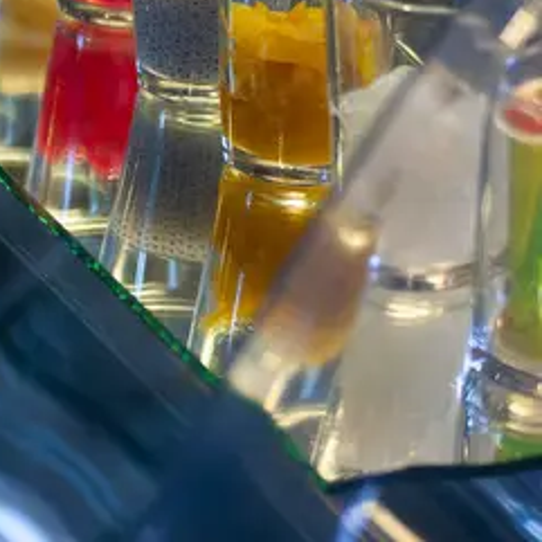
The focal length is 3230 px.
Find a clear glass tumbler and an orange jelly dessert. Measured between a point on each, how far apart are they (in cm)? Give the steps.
Clear glass tumbler: pixel (381, 61), depth ≈ 75.0 cm
Orange jelly dessert: pixel (277, 86), depth ≈ 79.9 cm
Offset in the image plane ≈ 2.3 cm
Depth offset = 79.9 - 75.0 = 4.9 cm
Straight-line distance = √(offset in the image plane² + depth offset²) = √(2.3² + 4.9²) = 5.4 cm
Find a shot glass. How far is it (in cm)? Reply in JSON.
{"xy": [288, 3], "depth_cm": 79.7}
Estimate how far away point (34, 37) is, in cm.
91.3
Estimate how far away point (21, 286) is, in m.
0.955
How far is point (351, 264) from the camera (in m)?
0.653
